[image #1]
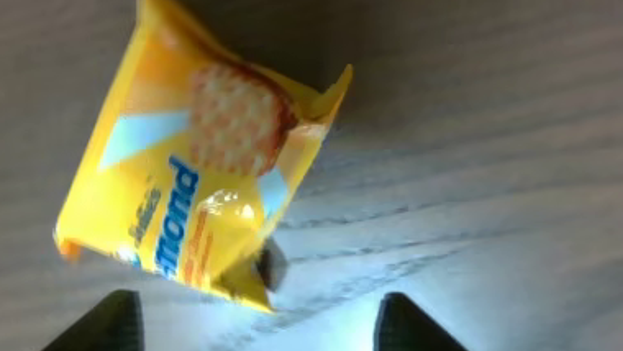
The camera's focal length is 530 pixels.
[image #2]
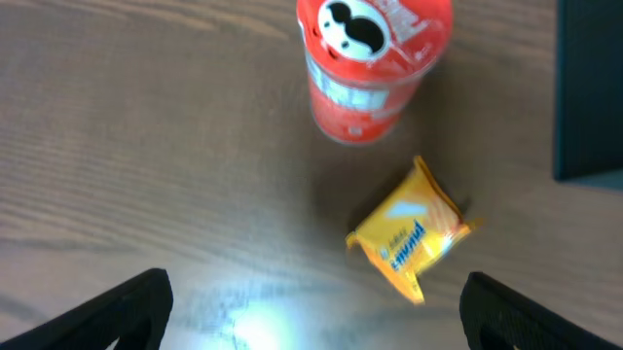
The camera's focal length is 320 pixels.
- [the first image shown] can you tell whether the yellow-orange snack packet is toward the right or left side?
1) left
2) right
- 1) left
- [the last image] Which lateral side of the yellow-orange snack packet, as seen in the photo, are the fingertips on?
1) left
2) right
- 1) left
